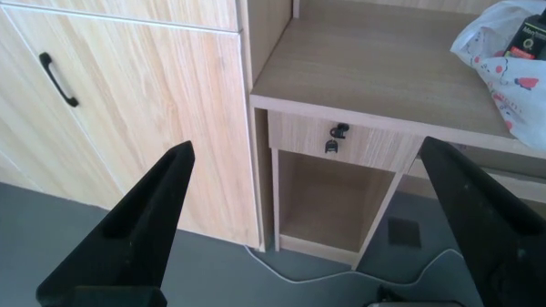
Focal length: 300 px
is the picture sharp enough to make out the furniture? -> yes, fairly clear
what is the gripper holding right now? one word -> nothing
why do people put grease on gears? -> grease cuts down friction and wear between the teeth.
what depth is the lock at pixel (337, 134) at -> 55 cm
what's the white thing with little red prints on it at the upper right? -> it's a plastic bag.
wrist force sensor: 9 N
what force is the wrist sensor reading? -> 9 newtons
